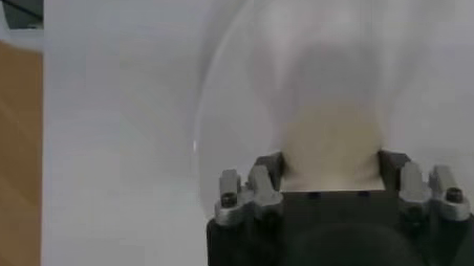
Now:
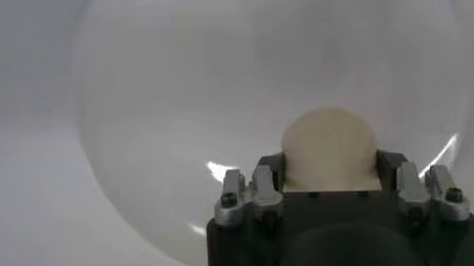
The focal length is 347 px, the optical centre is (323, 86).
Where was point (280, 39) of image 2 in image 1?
[428, 97]
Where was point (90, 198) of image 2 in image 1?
[198, 259]
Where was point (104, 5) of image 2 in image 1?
[235, 47]
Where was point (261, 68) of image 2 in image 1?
[403, 130]
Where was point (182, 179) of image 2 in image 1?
hidden
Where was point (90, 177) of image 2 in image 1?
[200, 236]
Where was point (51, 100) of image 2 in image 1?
[164, 145]
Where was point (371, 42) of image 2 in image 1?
out of view
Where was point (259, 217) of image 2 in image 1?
on the gripper
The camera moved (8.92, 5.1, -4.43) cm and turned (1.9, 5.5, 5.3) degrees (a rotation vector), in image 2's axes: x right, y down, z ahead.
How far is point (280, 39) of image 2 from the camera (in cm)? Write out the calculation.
Match in image 1: (428, 97)
Lens distortion: small
Without the rotation = (428, 97) rotated by (-1.9, -5.5, -5.3) degrees = (394, 100)
Parallax in x = 394 - 280 = 114 px
Pixels from centre = 394 - 323 = 71 px
Depth = (focal length * move right - pixels from centre * move ahead) / parallax = (347 * 8.92 - 71 * (-4.43)) / 114 = (3095.24 - (-314.53)) / 114 = 3409.77 / 114 = 29.9 cm
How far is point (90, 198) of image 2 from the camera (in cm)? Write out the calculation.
Match in image 1: (198, 259)
Lens distortion: small
Without the rotation = (198, 259) rotated by (-1.9, -5.5, -5.3) degrees = (175, 294)
Parallax in y = 294 - 198 = 96 px
Pixels from centre = 294 - 86 = 208 px
Depth = (focal length * move down - pixels from centre * move ahead) / parallax = (347 * 5.1 - 208 * (-4.43)) / 96 = (1769.7 - (-921.44)) / 96 = 2691.14 / 96 = 28.0 cm
